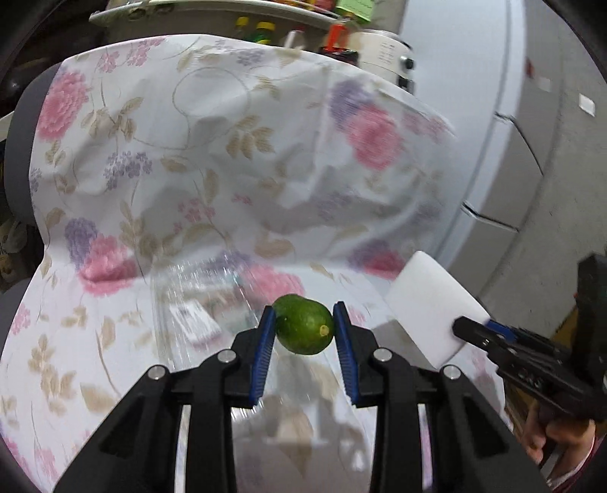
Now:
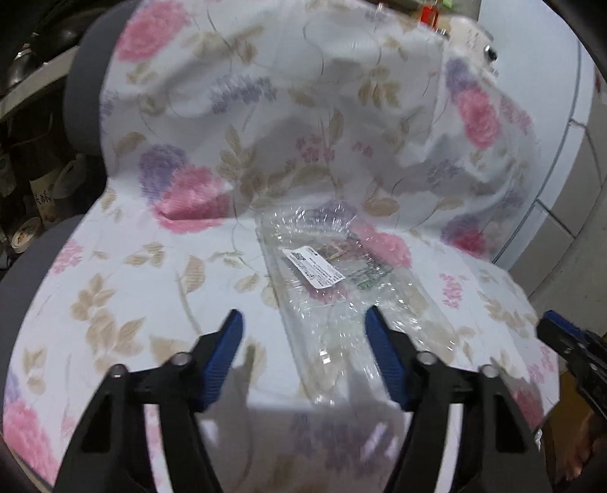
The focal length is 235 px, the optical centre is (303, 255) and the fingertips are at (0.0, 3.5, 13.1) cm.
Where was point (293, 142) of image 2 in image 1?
[175, 207]
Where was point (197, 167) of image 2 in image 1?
[105, 236]
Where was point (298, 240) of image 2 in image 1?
[188, 295]
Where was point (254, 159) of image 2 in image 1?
[145, 228]
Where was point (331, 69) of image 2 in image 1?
[197, 131]
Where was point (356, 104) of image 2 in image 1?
[227, 158]
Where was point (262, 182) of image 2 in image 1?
[157, 245]
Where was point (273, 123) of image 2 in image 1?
[153, 195]
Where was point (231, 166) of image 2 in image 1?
[129, 235]
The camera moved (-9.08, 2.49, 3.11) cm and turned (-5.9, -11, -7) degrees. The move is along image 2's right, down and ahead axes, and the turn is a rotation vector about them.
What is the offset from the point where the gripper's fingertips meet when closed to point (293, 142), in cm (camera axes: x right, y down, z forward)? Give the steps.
Same point in image 1: (175, 207)
Lens distortion: too large to triangulate
Depth by eye ≈ 25.0 cm
Right of the camera ≈ -1.1 cm
Down from the camera ≈ -13.2 cm
Offset = (right, down, depth) - fingertips = (-1.1, -13.2, 25.0) - (0.0, 3.5, 13.1) = (-1.1, -16.7, 11.9) cm
Would the fingertips close on that exact spot? no
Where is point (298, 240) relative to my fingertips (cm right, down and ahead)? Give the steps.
Same point in image 1: (188, 295)
Lens distortion: too large to triangulate
Depth by eye ≈ 28.2 cm
Right of the camera = (x - centre x) · depth / focal length = (298 - 303) · 28.2 / 235 = -0.6 cm
Down from the camera = (y - centre y) · depth / focal length = (240 - 255) · 28.2 / 235 = -1.8 cm
Offset = (right, down, depth) - fingertips = (-0.6, -1.8, 28.2) - (0.0, 3.5, 13.1) = (-0.6, -5.3, 15.1) cm
Would the fingertips close on that exact spot? no
